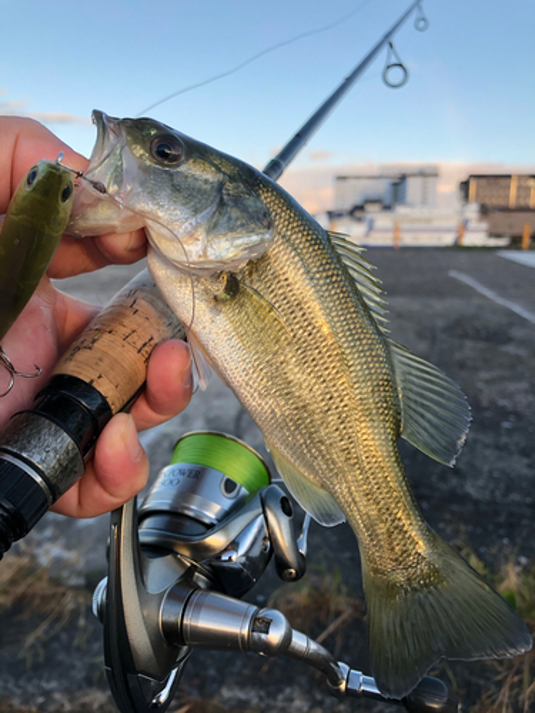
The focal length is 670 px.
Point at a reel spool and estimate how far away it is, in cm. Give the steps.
Location: (200, 486)
Edges: (140, 536), (248, 447)
Size in the image = √((248 − 140)² + (536 − 447)²) = 140 px
Actual size ≈ 4.9 cm
Depth = focal length × actual size / size in the image = 670 × 4.9 / 140 = 23.5 cm
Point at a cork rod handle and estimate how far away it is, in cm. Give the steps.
Location: (121, 341)
Edges: (92, 384), (157, 288)
Size in the image = √((157 − 92)² + (384 − 288)²) = 116 px
Actual size ≈ 3.5 cm
Depth = focal length × actual size / size in the image = 670 × 3.5 / 116 = 20.2 cm
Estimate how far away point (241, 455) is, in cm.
25.0
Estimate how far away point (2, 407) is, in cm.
21.2
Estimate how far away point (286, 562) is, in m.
0.206
